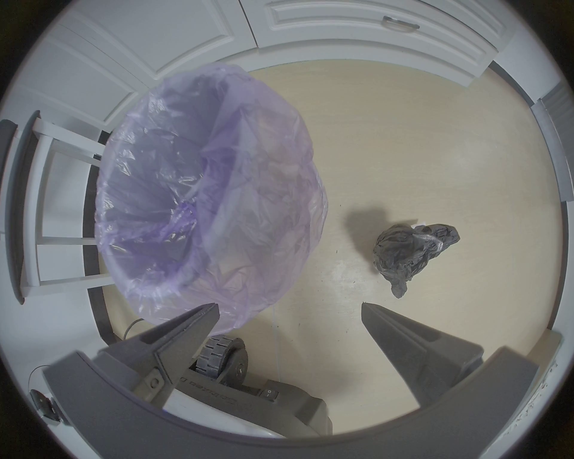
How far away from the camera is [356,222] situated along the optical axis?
300 mm

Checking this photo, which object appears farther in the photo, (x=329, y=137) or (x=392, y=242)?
(x=329, y=137)

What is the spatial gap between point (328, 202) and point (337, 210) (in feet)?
0.08

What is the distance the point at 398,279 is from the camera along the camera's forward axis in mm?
206

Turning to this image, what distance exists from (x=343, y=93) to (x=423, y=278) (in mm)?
493

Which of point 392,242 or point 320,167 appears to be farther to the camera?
point 320,167

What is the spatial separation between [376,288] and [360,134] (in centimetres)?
34.6

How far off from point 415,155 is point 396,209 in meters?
0.15

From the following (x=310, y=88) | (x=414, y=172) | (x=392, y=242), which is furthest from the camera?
(x=310, y=88)

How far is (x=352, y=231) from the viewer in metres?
0.30

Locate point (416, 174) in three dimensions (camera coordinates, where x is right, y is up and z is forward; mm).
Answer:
(295, 128, 277)

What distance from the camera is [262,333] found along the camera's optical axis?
326mm

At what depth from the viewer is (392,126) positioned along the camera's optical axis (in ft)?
0.94

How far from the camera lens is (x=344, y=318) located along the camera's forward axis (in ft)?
0.97

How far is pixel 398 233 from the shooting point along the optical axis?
16.6 cm

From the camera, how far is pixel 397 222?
286 mm

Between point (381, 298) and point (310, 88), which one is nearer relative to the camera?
point (381, 298)

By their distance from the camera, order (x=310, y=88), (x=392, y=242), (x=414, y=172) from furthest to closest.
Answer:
(x=310, y=88) → (x=414, y=172) → (x=392, y=242)

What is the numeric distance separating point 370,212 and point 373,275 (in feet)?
0.43

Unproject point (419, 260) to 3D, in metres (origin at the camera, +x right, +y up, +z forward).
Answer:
(0.149, -0.034, 0.139)

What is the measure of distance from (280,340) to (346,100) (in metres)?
0.61

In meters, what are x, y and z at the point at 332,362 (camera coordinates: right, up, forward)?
(0.112, -0.319, 0.295)

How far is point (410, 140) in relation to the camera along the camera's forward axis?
0.28 m
